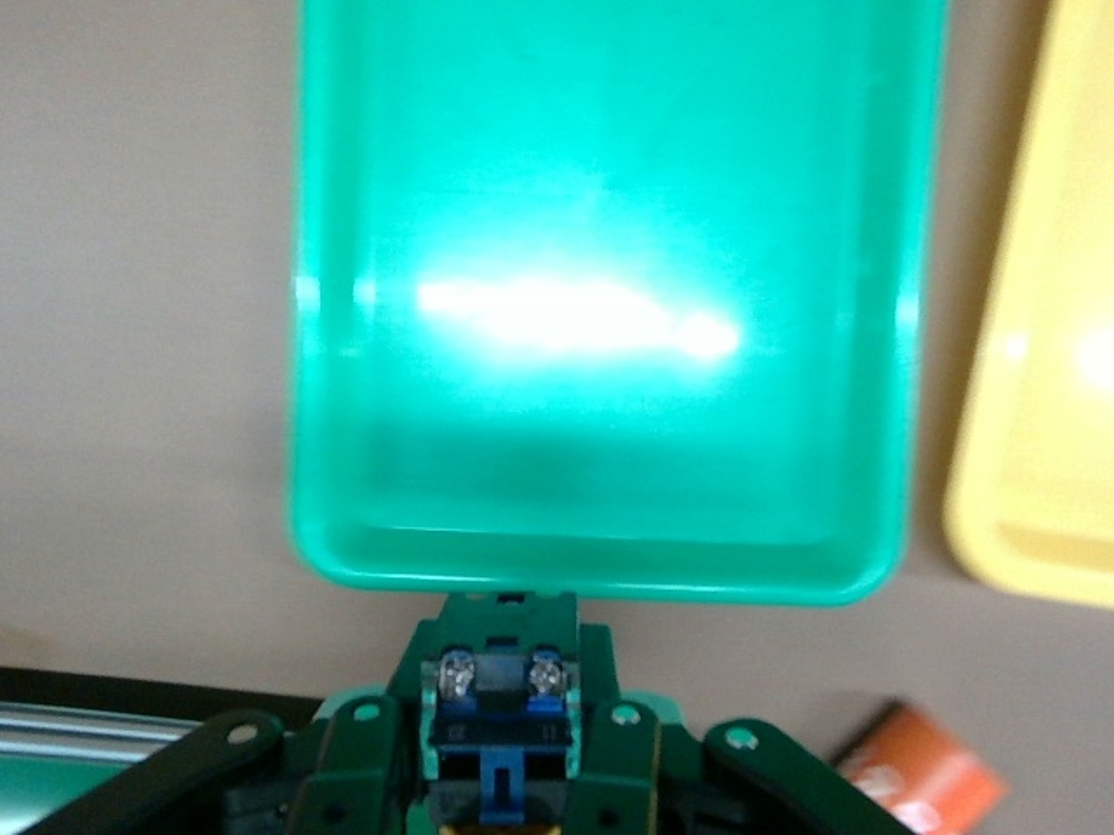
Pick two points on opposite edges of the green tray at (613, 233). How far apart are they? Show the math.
Actual size ≈ 25.1 cm
Edge pixels: (294, 283), (917, 303)
Apparent size = √((917 − 294)² + (303 − 283)²) = 623 px
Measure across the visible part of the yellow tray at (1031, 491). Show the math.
Actual size ≈ 19.7 cm
Edge pixels: (1029, 108), (1029, 594)
Apparent size = 594 − 108 = 486 px
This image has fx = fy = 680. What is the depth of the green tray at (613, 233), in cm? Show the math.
Depth = focal length × actual size / apparent size = 680 × 25.1 / 623 = 27.4 cm
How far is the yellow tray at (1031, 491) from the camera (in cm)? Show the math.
Depth = focal length × actual size / apparent size = 680 × 19.7 / 486 = 27.6 cm
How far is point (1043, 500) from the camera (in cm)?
30.2
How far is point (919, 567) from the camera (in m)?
0.304
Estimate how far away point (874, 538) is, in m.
0.285
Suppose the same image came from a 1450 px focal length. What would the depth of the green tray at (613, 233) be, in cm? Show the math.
Depth = focal length × actual size / apparent size = 1450 × 25.1 / 623 = 58.4 cm
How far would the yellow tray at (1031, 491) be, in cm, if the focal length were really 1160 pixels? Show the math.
Depth = focal length × actual size / apparent size = 1160 × 19.7 / 486 = 47.0 cm
